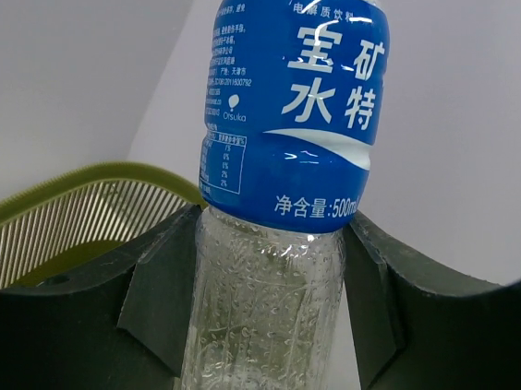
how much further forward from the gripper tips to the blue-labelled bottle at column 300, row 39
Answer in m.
0.011 meters
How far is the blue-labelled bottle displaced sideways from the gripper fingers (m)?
Right: 0.010 meters
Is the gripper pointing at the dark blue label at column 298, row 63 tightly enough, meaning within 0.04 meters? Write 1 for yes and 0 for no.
0
